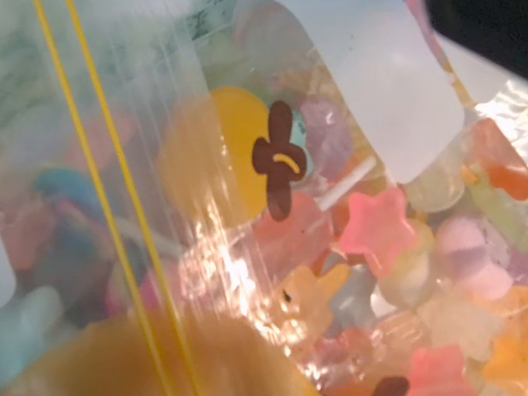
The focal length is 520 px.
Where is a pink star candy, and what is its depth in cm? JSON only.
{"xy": [377, 236], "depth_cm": 13.5}
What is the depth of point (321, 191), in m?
0.125
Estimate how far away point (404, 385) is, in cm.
12.9
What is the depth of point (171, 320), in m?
0.109
